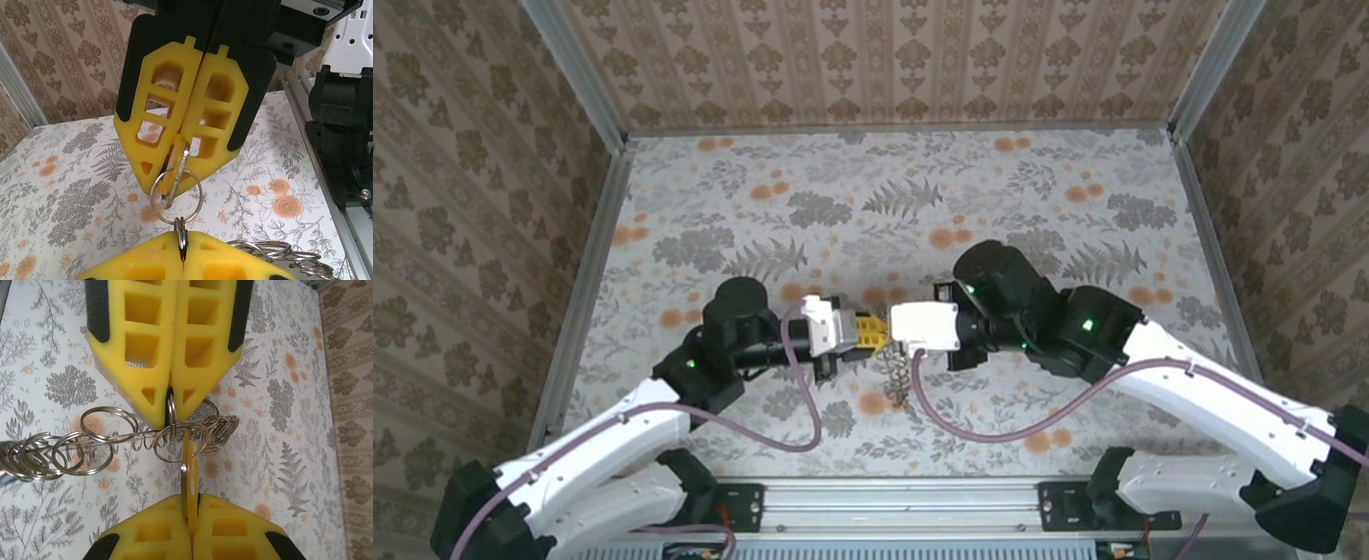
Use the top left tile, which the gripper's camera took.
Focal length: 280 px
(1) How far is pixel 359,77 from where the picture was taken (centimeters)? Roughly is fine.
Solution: 34cm
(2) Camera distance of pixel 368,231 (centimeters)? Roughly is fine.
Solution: 34cm
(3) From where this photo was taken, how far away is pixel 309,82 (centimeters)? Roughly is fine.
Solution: 65cm
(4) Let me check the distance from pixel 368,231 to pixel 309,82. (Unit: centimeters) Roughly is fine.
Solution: 40cm
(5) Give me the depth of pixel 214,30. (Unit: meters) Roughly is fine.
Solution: 0.10m
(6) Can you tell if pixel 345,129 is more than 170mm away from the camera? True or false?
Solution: true
